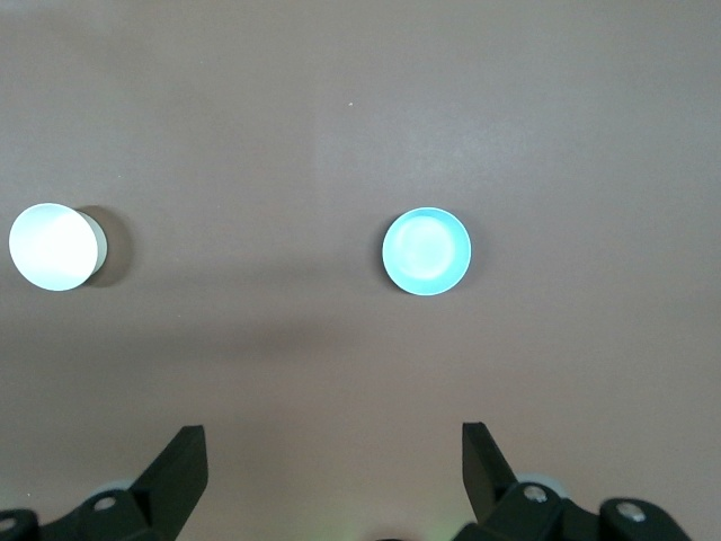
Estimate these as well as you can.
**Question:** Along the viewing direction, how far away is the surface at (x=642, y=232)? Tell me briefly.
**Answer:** 63.1 cm or so.

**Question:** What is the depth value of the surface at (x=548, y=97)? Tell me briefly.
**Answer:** Looks like 60.2 cm.

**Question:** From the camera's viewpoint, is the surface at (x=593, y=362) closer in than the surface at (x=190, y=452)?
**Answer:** no

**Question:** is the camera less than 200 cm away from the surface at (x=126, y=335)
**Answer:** yes

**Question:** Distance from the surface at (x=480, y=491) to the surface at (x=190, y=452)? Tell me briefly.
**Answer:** Roughly 8.9 cm in a straight line.

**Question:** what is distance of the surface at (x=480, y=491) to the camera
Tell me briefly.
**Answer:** Close to 12.7 cm.

